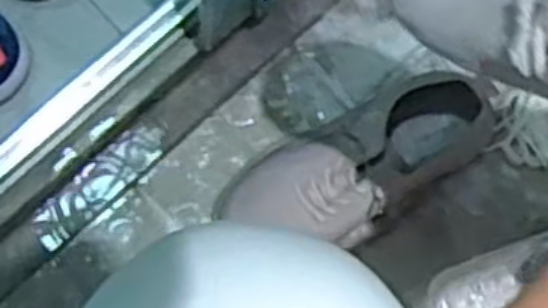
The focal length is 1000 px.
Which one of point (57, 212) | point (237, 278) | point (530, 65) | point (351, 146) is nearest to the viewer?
point (237, 278)

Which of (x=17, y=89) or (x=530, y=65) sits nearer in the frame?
(x=530, y=65)

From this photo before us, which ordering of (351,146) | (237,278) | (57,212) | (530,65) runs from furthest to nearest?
(57,212) > (351,146) > (530,65) > (237,278)

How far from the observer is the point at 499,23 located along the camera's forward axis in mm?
441

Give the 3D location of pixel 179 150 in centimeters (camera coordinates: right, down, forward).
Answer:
(-8.4, -0.3, 88.7)

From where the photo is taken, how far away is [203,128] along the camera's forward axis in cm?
88.8

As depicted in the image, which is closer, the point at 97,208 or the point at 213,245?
the point at 213,245

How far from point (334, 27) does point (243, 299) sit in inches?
22.92

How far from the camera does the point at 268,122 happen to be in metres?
0.889

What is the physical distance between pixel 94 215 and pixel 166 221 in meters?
0.068

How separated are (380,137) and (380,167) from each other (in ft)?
0.125

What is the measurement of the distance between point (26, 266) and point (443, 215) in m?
0.369

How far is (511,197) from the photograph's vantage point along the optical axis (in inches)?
34.94

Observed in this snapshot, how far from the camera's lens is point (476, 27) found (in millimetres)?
451

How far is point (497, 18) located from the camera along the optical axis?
0.440 m

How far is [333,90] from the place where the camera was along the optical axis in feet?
2.941

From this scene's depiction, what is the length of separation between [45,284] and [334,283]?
52.0 centimetres

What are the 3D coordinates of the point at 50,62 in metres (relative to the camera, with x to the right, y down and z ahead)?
(-0.196, -0.080, 0.865)

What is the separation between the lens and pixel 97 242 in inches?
33.63

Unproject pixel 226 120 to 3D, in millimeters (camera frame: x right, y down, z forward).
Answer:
(-42, -29, 888)

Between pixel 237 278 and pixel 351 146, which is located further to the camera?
pixel 351 146

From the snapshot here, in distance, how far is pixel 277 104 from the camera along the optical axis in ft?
2.918

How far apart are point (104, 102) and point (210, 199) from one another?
0.125 m
